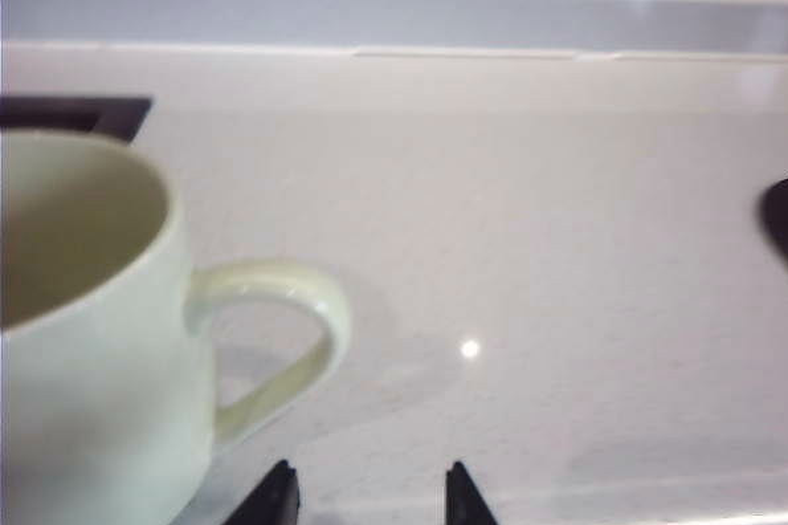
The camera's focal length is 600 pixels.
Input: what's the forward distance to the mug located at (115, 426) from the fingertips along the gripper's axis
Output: Around 2.7 cm.
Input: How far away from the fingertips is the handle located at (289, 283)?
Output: Around 6.0 cm.
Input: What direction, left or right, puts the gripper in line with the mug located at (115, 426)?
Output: Left.
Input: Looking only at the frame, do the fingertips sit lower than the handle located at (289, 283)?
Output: Yes.
